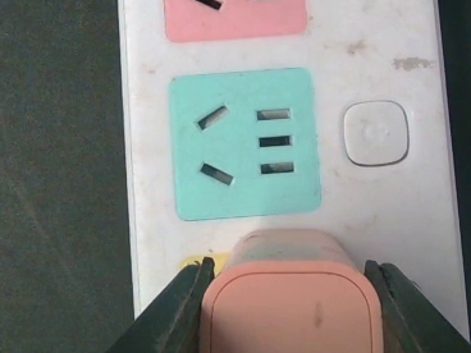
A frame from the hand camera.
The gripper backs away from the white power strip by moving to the left.
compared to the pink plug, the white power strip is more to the right in this shot.
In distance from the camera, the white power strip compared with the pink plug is farther.
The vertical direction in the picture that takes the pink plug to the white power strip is up.
